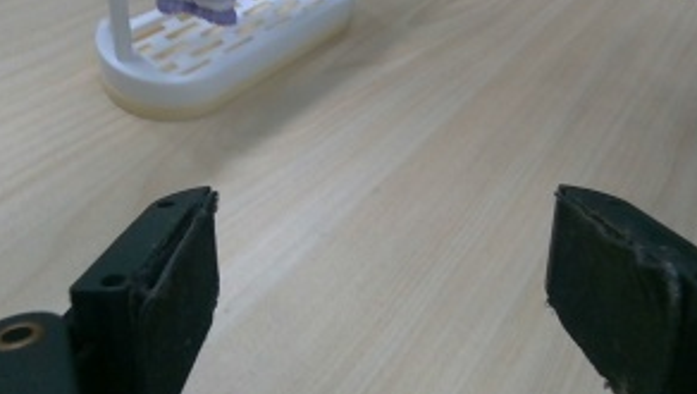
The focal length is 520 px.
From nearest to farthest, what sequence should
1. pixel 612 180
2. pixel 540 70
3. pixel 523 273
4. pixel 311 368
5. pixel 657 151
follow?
1. pixel 311 368
2. pixel 523 273
3. pixel 612 180
4. pixel 657 151
5. pixel 540 70

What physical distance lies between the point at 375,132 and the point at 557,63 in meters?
0.161

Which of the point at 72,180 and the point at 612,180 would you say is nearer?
the point at 72,180

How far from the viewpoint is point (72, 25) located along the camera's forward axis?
27.1 centimetres

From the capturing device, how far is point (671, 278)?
0.068 metres

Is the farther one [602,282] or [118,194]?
[118,194]

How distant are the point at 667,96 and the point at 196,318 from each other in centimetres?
37.5

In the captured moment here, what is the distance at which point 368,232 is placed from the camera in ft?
0.757

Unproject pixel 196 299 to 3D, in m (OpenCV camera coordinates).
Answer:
(-0.023, 0.016, 0.080)

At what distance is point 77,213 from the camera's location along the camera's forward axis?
20.5cm

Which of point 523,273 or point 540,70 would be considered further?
point 540,70

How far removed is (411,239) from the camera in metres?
0.233

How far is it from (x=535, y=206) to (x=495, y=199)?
22mm

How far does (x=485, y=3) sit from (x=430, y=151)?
17.3 cm

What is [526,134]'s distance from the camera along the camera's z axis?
29.5 centimetres

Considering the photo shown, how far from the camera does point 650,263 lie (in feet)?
0.233

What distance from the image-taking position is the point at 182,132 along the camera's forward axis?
0.243 meters

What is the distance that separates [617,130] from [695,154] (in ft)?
0.171

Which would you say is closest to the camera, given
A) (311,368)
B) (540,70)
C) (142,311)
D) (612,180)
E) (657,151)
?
(142,311)

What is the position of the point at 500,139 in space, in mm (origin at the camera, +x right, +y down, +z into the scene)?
(84, -32, 288)

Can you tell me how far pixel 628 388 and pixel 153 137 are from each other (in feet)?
0.705

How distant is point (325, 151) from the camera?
0.835 feet

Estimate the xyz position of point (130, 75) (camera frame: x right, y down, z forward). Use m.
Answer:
(-0.096, -0.054, 0.225)
